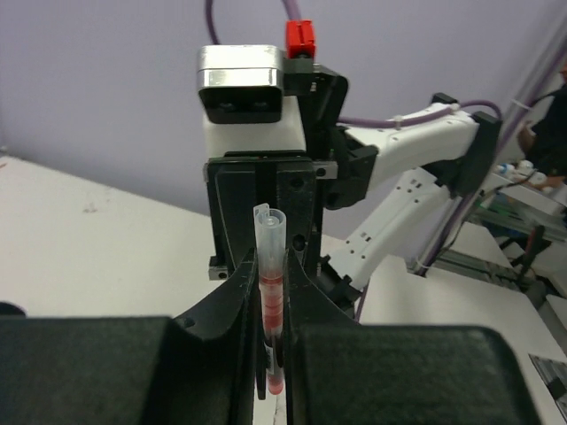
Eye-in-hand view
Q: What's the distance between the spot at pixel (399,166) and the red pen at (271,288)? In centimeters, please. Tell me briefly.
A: Estimated: 28.5 cm.
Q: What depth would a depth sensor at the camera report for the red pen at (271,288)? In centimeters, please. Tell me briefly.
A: Depth: 14.3 cm.
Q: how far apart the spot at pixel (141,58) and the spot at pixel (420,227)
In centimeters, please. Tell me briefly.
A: approx 70.2 cm
